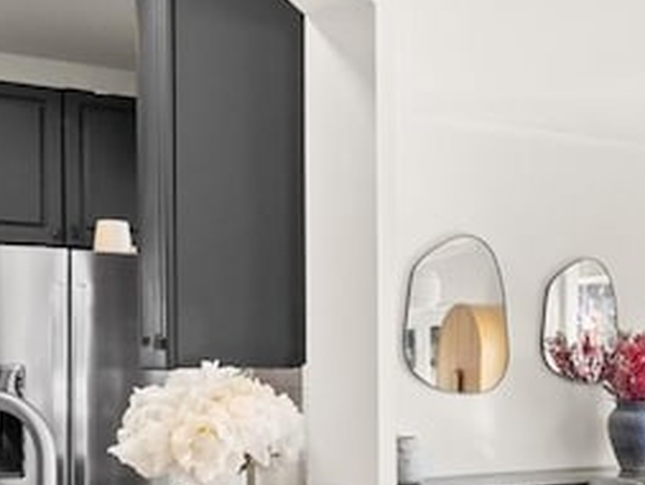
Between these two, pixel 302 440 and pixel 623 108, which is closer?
pixel 302 440

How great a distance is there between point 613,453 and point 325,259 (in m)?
3.67

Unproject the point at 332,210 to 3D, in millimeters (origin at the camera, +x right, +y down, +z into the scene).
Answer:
(23, -57, 1738)

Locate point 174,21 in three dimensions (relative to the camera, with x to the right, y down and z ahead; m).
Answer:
(-0.27, -0.40, 1.71)

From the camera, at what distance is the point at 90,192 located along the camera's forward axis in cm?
362

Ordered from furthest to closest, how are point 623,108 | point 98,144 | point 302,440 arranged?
point 623,108 > point 98,144 > point 302,440

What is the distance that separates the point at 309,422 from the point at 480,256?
325cm

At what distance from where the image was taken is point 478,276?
189 inches

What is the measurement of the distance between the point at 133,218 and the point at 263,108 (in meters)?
2.03

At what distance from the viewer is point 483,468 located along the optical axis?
15.4 feet

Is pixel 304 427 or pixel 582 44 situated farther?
pixel 582 44

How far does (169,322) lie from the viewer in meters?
1.58

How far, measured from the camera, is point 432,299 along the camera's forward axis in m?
4.71

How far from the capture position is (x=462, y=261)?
479 cm

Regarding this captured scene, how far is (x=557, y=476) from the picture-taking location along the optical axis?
4581mm

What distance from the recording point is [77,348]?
3.18 meters

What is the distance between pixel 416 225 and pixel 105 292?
1963 millimetres

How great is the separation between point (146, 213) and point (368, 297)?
19.4 inches

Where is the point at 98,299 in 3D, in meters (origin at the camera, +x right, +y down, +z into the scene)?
(-0.80, 0.21, 3.25)

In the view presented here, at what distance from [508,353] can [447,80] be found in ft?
5.02

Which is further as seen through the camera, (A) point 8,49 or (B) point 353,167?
(A) point 8,49

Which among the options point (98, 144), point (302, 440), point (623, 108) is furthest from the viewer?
point (623, 108)

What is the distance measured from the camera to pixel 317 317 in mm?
1734
